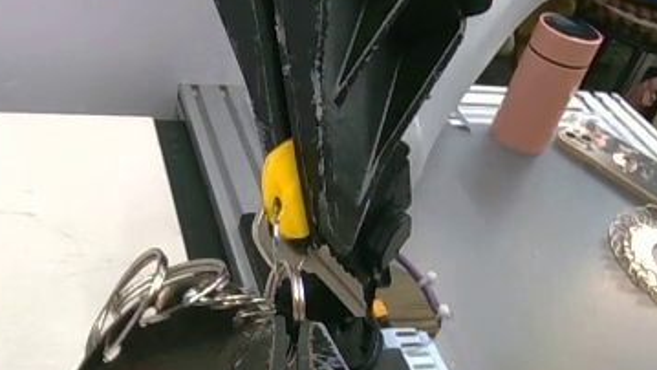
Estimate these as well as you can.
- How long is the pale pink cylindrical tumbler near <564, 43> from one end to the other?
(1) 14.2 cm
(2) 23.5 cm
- (1)
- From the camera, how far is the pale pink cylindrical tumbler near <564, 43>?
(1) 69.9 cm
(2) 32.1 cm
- (1)
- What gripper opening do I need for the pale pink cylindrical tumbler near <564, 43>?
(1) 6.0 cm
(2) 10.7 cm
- (1)
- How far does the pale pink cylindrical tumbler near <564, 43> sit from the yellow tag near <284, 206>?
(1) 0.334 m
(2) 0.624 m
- (2)
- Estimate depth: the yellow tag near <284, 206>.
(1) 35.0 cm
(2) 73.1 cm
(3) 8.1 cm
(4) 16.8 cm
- (4)
